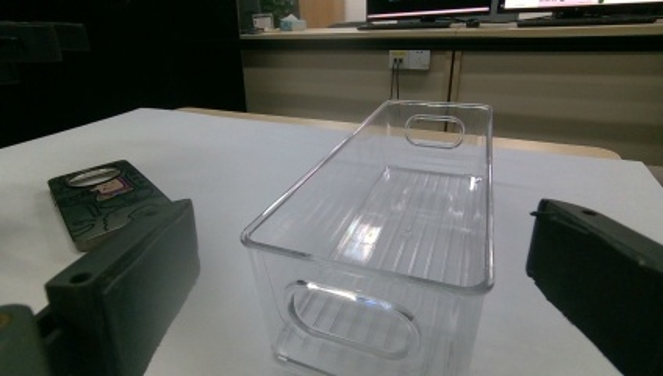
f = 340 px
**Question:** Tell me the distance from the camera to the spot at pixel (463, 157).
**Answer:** Close to 0.34m.

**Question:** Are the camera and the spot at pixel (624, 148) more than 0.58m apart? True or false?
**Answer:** True.

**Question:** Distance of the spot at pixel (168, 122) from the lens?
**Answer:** Somewhere near 0.57m.

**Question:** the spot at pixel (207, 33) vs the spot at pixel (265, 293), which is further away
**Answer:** The spot at pixel (207, 33), I'd say.

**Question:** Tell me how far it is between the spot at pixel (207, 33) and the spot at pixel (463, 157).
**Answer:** Somewhere around 1.32m.

